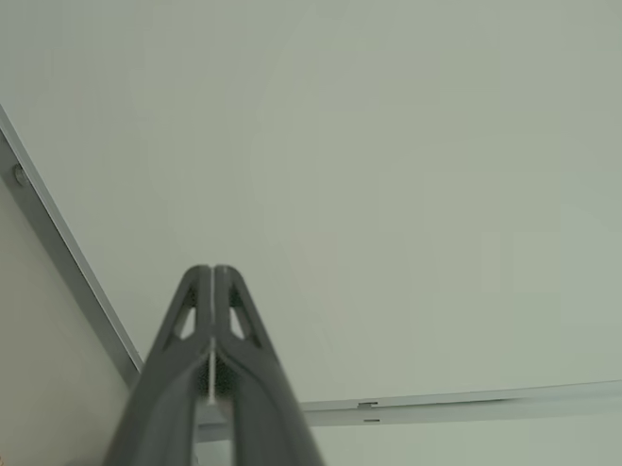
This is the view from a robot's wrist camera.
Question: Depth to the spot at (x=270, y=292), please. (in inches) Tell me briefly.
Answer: The camera sees the spot at (x=270, y=292) at a depth of 29.2 in.

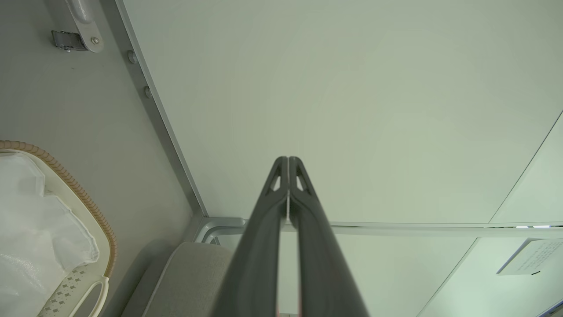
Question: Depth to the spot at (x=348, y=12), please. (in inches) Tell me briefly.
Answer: The camera sees the spot at (x=348, y=12) at a depth of 18.3 in.

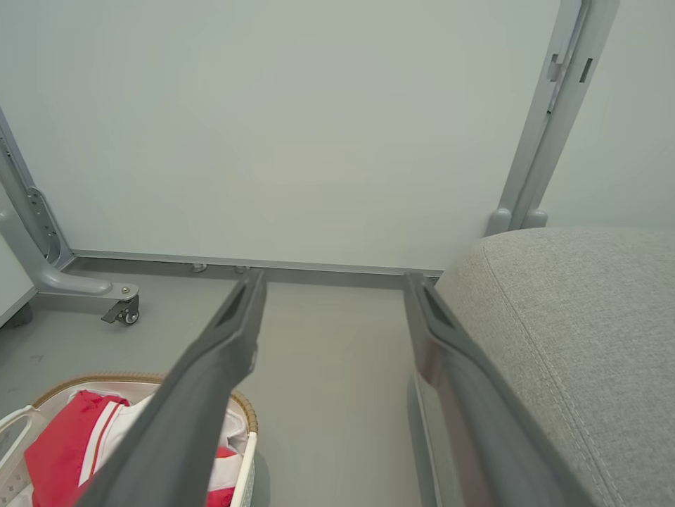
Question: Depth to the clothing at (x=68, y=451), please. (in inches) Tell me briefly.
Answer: The camera sees the clothing at (x=68, y=451) at a depth of 14.7 in.

